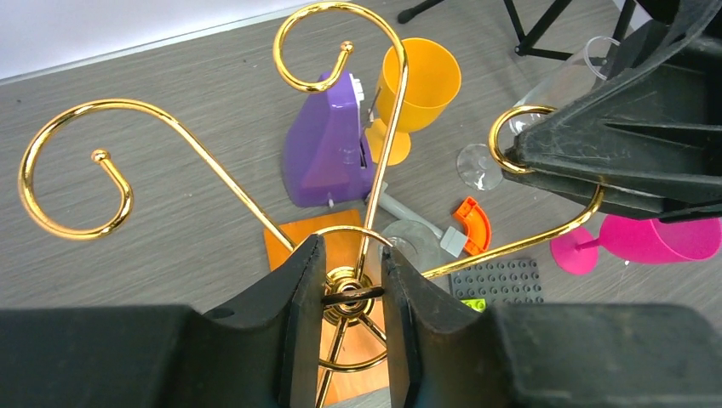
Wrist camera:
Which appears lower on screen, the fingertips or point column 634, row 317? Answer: Point column 634, row 317
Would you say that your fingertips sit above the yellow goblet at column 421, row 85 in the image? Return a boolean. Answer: False
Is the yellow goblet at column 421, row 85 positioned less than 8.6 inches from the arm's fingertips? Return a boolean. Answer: False
